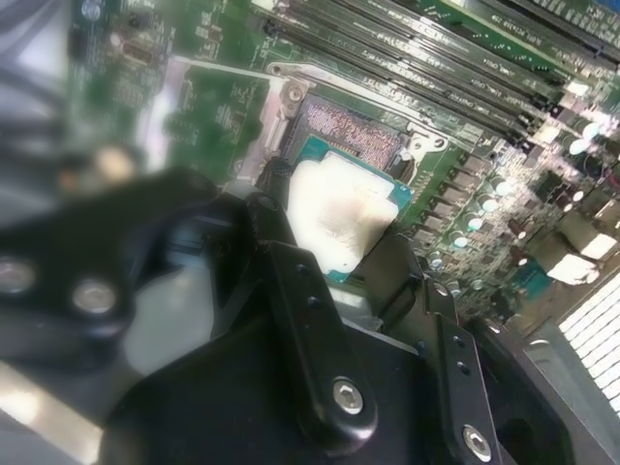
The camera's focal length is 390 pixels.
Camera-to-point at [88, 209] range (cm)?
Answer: The camera is 7.5 centimetres from the point at [88, 209].
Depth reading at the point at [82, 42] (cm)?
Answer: It's about 18.0 centimetres away.
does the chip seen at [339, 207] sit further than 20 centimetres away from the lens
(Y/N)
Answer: N
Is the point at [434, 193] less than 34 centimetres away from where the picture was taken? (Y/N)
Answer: Y
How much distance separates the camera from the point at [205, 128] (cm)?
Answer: Its depth is about 20.5 centimetres.
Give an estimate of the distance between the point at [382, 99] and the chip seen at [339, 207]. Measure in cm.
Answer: Estimated: 8.1 centimetres.
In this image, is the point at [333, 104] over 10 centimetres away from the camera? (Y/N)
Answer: Y
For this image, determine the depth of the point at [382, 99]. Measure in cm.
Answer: That's 19.4 centimetres.
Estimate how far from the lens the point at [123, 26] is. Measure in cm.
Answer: Somewhere near 17.6 centimetres.
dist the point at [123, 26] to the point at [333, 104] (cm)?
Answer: I'd say 10.5 centimetres.
